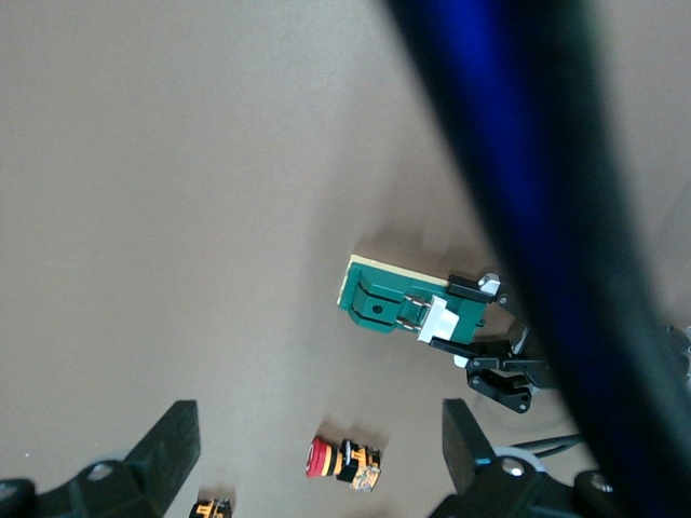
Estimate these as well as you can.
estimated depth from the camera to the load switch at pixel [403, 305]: 0.342 m
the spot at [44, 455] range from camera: 0.486 m
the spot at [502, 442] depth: 0.438 m
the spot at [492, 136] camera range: 0.320 m
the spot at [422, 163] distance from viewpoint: 0.332 m
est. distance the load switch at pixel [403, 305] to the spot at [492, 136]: 0.150 m
